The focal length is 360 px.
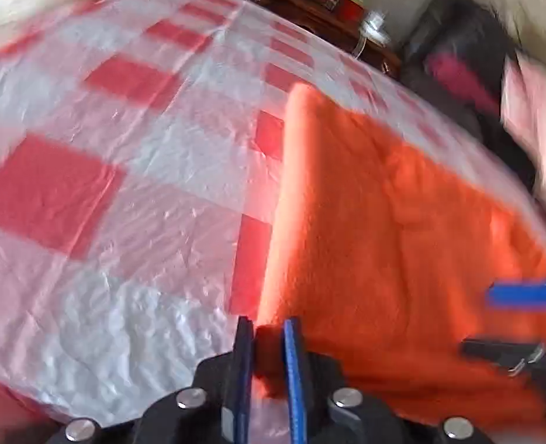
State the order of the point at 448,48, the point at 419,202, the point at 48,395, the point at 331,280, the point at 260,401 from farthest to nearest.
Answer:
1. the point at 448,48
2. the point at 419,202
3. the point at 331,280
4. the point at 260,401
5. the point at 48,395

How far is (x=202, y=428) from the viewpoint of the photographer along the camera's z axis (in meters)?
0.068

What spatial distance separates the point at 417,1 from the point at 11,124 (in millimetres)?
1722

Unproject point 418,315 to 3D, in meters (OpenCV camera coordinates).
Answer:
(0.076, 0.048, 0.173)

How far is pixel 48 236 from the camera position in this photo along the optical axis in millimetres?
119

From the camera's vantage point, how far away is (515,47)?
1.087m

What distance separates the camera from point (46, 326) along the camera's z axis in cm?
9.8

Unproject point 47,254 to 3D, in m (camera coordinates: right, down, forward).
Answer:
(-0.083, 0.011, 0.114)

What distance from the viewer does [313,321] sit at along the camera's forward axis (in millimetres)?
137

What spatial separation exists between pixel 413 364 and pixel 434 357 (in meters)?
0.020

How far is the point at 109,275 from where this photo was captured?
0.122m

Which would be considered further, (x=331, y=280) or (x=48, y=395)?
(x=331, y=280)

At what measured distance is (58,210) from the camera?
128 mm

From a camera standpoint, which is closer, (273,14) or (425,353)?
(425,353)

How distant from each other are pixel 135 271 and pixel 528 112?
1363mm

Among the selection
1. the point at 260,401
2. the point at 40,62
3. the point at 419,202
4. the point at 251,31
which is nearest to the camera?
the point at 260,401

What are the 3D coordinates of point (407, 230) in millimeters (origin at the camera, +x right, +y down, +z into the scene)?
(85, 5, 219)

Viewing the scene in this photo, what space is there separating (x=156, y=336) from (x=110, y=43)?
22.9 centimetres

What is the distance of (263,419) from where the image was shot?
0.118m

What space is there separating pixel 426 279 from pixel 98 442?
0.187 metres

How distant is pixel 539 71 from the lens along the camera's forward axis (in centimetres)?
98.3

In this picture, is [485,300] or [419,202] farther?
[419,202]
